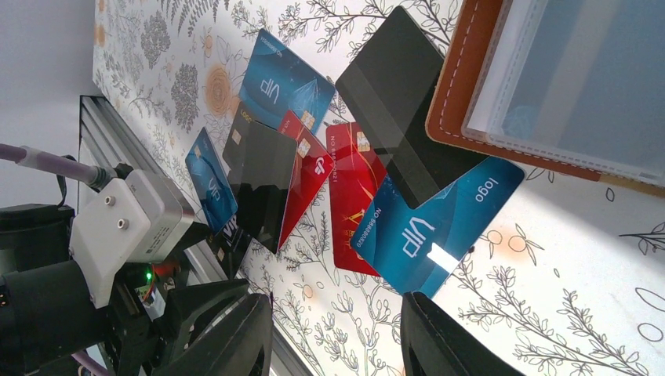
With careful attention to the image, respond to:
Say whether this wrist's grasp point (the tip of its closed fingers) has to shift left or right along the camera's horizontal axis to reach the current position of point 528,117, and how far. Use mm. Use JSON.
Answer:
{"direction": "right", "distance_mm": 54}

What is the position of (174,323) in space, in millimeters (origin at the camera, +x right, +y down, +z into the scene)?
(-100, 83, 210)

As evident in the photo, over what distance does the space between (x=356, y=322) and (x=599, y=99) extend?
0.532ft

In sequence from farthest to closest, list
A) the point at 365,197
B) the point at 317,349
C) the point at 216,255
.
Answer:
the point at 216,255
the point at 317,349
the point at 365,197

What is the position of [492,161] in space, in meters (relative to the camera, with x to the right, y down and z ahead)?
(0.066, -0.012, 0.139)

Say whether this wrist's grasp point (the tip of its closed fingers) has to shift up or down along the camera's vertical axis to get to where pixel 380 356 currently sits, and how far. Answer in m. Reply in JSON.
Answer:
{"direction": "down", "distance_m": 0.061}

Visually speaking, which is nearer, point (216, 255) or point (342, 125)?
point (342, 125)

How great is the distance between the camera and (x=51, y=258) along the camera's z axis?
0.974 ft

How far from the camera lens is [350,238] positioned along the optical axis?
19.5 centimetres

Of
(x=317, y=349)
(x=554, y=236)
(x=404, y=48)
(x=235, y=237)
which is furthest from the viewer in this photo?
(x=235, y=237)

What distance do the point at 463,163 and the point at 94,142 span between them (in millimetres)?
583

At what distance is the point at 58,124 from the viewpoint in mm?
549

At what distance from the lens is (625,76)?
90 mm

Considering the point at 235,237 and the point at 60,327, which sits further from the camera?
the point at 235,237

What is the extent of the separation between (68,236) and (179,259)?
9.8 centimetres

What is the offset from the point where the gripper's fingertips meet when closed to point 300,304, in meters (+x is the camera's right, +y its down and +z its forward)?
(-0.025, 0.045, 0.138)

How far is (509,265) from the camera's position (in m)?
0.140

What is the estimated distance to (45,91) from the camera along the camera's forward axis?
51.1 centimetres

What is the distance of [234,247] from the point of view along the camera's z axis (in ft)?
0.934

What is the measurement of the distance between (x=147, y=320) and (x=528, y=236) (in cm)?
21.1

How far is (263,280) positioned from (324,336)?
6.8 centimetres

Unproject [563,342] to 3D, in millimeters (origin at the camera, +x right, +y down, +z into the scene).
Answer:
(89, 59, 130)

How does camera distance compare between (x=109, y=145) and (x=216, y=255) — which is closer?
(x=216, y=255)

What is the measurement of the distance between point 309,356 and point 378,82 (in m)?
0.186

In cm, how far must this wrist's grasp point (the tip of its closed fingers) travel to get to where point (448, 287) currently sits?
8.4

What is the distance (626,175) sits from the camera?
0.329 feet

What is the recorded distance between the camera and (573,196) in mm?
123
